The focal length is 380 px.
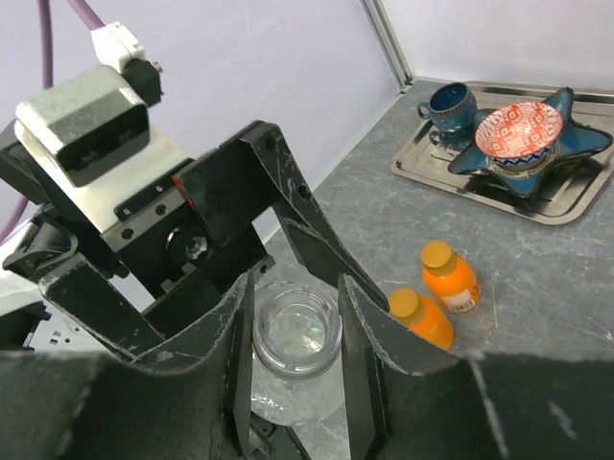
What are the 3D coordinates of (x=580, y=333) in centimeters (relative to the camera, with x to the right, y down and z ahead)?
(32.6, 12.1, 43.9)

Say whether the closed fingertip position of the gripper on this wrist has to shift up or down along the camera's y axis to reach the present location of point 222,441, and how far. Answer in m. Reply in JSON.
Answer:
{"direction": "down", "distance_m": 0.023}

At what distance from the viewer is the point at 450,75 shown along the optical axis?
83.5cm

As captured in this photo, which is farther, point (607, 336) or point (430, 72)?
point (430, 72)

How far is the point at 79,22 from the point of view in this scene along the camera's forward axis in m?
0.58

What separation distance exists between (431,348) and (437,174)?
66.0 centimetres

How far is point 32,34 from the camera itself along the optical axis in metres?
0.56

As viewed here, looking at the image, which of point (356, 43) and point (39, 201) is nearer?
point (39, 201)

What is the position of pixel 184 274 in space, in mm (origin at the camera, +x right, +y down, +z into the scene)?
(-70, 25, 217)

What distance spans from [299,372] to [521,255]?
0.52 meters

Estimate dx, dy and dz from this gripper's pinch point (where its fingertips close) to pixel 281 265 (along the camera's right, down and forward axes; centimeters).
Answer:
(-4.7, 5.2, 63.1)

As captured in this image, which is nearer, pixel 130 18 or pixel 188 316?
pixel 188 316

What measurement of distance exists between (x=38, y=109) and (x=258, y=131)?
3.89 inches

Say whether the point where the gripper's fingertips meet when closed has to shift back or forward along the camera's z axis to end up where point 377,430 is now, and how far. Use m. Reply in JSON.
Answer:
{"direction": "back", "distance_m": 0.074}

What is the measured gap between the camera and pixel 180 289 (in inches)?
8.19

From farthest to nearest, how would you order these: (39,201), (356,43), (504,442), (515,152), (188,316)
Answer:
(356,43) → (515,152) → (39,201) → (188,316) → (504,442)

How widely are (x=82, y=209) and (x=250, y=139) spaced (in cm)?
9.0

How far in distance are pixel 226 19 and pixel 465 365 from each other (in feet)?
2.57

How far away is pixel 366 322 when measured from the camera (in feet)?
0.32

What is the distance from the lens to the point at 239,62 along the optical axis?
731 millimetres

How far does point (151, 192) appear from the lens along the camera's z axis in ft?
0.64

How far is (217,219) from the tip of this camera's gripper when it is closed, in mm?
80

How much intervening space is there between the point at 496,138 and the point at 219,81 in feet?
1.69

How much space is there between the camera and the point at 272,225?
87.0cm

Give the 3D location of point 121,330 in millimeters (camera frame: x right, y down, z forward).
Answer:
(-83, 45, 167)

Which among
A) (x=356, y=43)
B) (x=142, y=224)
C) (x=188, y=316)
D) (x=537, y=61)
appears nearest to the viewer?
(x=142, y=224)

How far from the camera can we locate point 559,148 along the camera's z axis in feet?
1.81
